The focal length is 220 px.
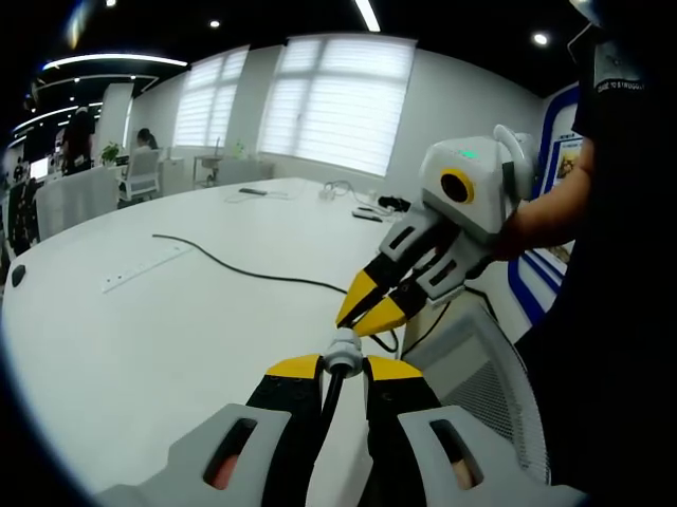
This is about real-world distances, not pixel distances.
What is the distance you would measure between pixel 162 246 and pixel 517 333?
2.361 metres

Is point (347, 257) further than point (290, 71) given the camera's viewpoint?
No

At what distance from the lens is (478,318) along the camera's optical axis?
0.885ft

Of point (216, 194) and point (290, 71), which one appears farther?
point (290, 71)

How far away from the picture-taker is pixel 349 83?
2094mm

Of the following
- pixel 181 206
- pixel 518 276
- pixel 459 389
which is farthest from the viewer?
pixel 518 276

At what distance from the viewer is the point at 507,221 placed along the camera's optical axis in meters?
0.134

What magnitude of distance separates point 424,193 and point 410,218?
0.085ft

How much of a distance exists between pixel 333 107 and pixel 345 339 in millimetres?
2826

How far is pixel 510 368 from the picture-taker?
18.0cm

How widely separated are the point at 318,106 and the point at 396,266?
2846mm

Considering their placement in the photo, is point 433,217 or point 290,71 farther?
point 290,71

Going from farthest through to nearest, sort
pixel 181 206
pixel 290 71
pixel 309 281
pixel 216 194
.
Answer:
1. pixel 290 71
2. pixel 216 194
3. pixel 181 206
4. pixel 309 281

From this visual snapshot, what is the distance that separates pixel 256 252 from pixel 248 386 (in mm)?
411

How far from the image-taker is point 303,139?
2530 millimetres

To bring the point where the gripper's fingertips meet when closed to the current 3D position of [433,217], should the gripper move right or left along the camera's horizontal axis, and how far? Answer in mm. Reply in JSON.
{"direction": "right", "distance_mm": 77}

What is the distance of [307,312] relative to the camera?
434mm

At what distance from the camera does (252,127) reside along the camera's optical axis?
2.679m

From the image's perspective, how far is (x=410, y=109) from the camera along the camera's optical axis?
195.7cm

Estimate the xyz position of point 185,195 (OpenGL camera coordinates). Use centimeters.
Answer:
(-82.8, 31.8, -94.6)

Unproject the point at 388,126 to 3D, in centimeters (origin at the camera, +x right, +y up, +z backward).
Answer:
(52.2, 144.2, -215.1)

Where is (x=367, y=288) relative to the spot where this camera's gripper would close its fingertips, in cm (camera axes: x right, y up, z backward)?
(1.8, 3.1, -6.8)

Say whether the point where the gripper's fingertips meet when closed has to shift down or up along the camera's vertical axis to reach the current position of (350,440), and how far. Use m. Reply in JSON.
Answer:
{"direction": "down", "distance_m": 0.178}

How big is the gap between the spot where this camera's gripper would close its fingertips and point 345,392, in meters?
0.221

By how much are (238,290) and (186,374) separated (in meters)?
0.226

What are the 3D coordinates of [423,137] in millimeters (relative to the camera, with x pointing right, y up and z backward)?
(869, 1255, -2027)

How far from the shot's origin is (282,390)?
2.86 inches
